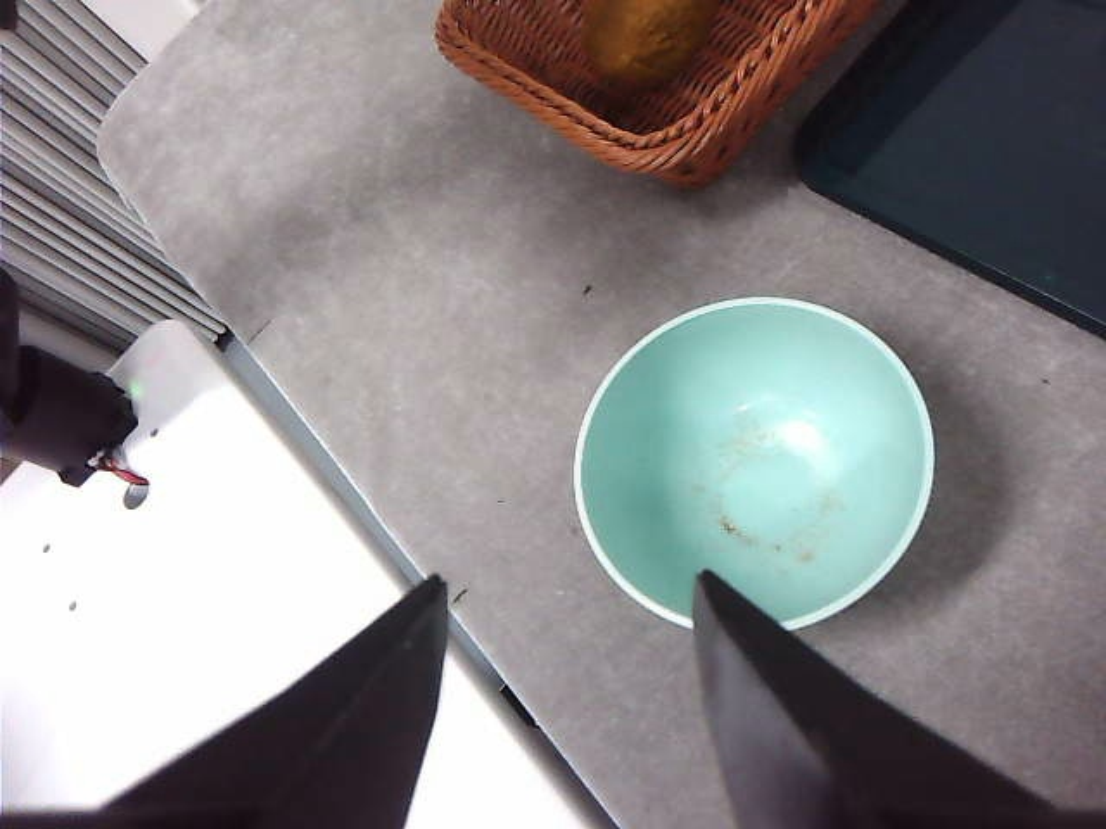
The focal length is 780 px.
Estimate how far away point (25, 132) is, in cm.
124.9
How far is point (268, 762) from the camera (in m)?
0.073
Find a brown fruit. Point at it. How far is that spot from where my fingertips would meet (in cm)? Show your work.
Where the fingertips would meet: pixel (573, 599), depth ~ 12.3 cm
Brown fruit: pixel (643, 35), depth ~ 36.8 cm
Forward = object depth - fingertip depth = 36.8 - 12.3 = 24.5 cm
Right of the fingertips ~ 3.5 cm
Down from the fingertips ~ -20.7 cm
Distance = sqrt(forward**2 + right**2 + down**2) = sqrt(24.5**2 + 3.5**2 + (-20.7)**2) = 32.3 cm
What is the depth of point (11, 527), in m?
0.482
